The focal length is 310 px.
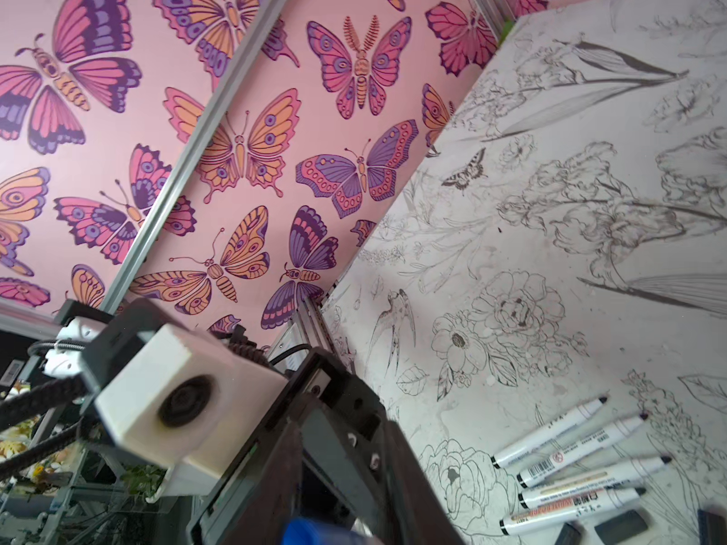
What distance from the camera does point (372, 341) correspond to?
0.565 metres

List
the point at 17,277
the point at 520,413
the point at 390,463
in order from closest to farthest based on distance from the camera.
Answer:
the point at 390,463 → the point at 520,413 → the point at 17,277

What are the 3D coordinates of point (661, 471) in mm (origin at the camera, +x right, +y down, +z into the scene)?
(240, 151, 273)

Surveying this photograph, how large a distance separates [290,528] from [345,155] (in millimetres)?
665

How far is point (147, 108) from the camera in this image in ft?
1.637

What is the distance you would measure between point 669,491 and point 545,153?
1.242ft

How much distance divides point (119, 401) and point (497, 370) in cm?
39.0

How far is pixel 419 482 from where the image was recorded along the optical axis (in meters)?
0.072

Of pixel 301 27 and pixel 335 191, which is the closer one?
pixel 301 27

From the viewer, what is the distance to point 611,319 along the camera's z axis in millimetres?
333

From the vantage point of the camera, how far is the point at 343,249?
77.2 cm

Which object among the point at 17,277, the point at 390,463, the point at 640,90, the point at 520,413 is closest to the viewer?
the point at 390,463

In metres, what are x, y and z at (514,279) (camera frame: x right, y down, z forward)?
(0.195, 0.008, 0.419)

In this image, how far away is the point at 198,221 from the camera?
609mm

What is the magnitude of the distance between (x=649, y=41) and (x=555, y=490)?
0.516 meters

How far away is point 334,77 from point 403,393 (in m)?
0.556

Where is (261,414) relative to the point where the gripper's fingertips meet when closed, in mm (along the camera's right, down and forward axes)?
(-44, 20, 62)

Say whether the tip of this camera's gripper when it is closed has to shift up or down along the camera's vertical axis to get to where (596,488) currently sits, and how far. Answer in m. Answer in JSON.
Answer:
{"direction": "down", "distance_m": 0.127}

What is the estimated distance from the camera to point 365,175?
0.708 meters

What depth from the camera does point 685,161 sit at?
341 millimetres

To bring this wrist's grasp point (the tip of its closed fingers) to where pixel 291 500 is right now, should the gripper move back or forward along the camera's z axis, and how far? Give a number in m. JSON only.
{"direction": "back", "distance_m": 0.021}

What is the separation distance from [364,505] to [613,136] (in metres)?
0.483

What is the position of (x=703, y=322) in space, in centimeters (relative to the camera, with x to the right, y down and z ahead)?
(28.9, 4.0, 28.8)

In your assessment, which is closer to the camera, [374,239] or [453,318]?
[453,318]

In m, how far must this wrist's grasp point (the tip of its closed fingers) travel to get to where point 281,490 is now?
0.029

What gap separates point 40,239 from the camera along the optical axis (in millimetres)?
517

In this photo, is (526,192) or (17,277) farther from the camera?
(17,277)
